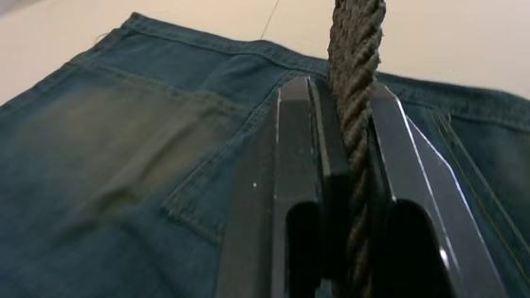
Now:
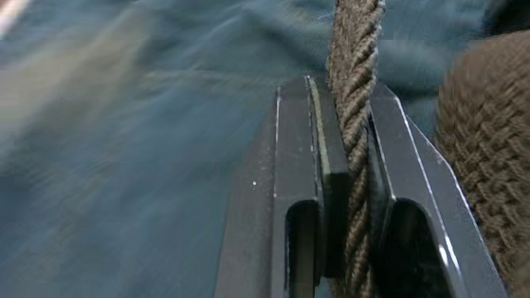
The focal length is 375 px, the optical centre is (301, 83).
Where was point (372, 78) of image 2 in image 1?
on the gripper
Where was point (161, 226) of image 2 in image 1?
out of view
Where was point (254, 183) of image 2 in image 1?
on the gripper
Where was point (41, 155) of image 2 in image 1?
out of view
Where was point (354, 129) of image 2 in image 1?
moved
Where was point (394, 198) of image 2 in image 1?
on the gripper
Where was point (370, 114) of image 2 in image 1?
on the gripper
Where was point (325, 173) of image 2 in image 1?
on the gripper
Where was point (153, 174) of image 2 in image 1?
out of view
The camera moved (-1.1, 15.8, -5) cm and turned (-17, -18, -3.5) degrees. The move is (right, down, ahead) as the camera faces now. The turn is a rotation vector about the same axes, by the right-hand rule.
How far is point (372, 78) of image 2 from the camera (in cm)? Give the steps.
In image 1: it moves with the camera, so can't triangulate
Estimated depth ≈ 6.7 cm
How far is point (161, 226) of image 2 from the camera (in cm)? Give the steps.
In image 1: out of view, so can't triangulate
Estimated depth ≈ 17.1 cm
